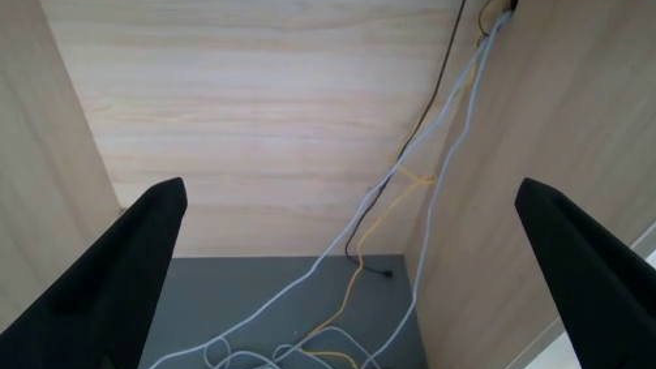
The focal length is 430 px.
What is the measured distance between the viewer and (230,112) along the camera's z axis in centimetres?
83.7

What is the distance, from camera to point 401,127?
2.918 ft

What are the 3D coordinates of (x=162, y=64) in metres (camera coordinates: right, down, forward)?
(-0.282, -0.203, 0.759)

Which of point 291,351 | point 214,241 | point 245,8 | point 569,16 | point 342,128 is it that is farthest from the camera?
point 214,241

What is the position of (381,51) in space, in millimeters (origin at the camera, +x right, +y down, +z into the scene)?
(93, -228, 775)

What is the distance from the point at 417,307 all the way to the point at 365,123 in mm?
488

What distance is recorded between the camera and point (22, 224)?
24.01 inches

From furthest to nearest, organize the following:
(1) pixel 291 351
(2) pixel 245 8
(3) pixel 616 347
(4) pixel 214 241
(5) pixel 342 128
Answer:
(4) pixel 214 241
(1) pixel 291 351
(5) pixel 342 128
(2) pixel 245 8
(3) pixel 616 347

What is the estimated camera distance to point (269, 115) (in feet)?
2.79

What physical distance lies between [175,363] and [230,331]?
0.13m

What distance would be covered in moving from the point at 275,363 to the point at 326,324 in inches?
5.88

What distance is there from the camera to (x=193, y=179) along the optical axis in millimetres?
954

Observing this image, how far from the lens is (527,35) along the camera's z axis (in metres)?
0.67

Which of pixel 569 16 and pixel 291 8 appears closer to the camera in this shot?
pixel 569 16

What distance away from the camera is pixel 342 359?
985mm

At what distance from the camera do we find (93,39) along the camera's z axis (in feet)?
2.36

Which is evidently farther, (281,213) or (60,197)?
(281,213)

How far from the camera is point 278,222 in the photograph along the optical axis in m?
1.06

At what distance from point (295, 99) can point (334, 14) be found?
6.69 inches

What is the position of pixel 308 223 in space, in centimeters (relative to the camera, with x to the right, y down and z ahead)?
(-4.7, 9.9, 107.4)

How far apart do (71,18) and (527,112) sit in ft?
2.33

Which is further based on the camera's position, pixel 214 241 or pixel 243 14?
pixel 214 241

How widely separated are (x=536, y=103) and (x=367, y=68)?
29.2 centimetres
